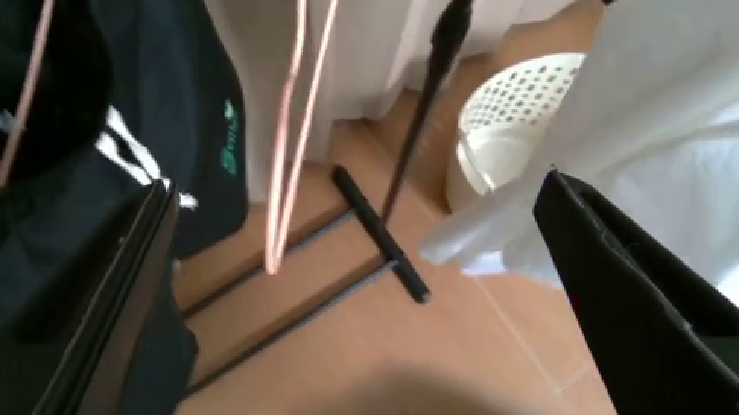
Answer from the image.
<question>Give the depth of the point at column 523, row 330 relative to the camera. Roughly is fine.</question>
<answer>1.2 m</answer>
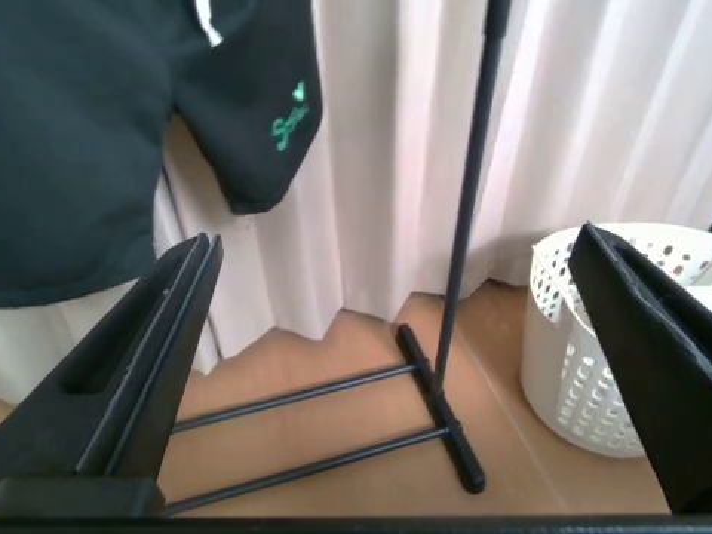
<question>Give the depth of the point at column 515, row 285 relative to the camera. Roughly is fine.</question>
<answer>1.3 m</answer>
